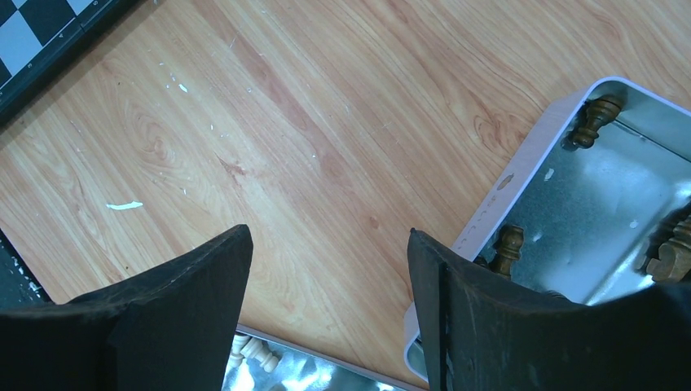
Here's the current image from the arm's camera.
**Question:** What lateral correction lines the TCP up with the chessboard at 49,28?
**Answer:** 0.214 metres left

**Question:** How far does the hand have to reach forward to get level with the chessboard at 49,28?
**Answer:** 0.179 metres

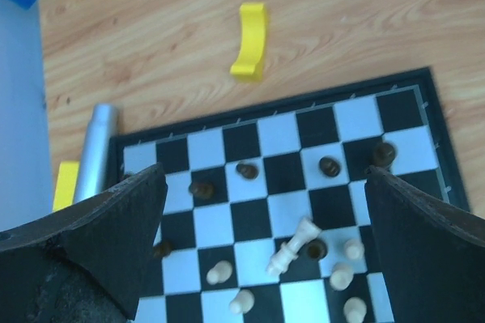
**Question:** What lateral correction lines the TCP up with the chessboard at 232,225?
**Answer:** 0.030 metres left

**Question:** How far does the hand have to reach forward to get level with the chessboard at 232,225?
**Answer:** 0.050 metres

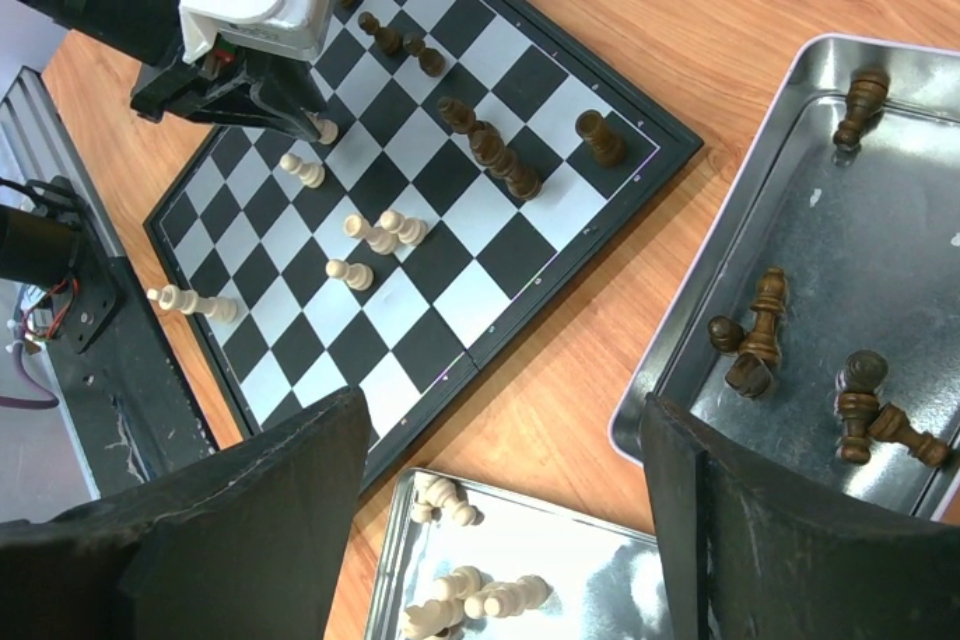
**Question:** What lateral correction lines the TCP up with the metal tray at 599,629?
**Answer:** 0.041 metres right

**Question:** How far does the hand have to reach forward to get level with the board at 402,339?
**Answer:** 0.135 metres

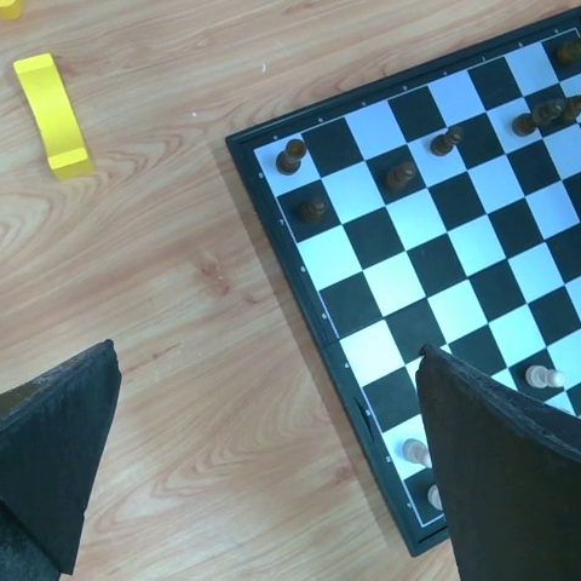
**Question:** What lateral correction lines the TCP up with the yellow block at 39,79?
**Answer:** 0.152 metres left

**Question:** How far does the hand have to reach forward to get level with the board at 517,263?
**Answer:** 0.182 metres

